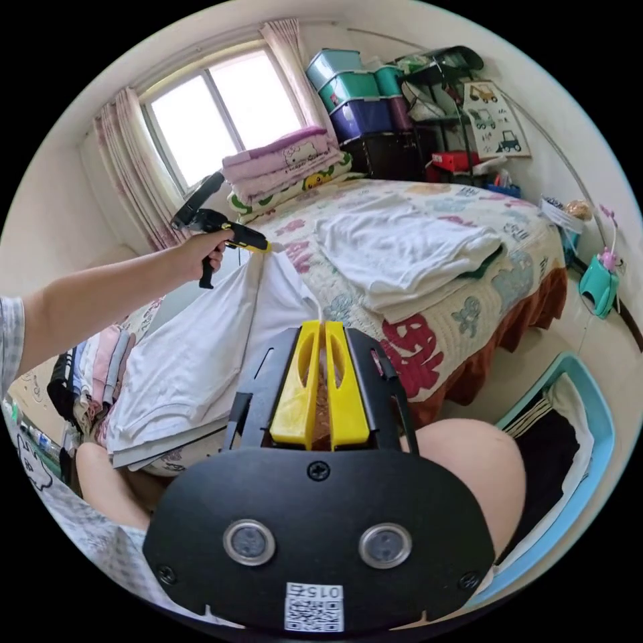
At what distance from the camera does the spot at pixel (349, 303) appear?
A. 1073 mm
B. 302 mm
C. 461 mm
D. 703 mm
B
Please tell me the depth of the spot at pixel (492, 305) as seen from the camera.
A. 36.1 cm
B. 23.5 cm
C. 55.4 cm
B
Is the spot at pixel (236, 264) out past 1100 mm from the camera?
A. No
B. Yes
A
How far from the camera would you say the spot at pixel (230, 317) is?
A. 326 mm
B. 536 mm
A
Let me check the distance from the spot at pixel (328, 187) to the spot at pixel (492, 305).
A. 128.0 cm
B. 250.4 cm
A
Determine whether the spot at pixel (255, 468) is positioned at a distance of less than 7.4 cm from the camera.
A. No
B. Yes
B
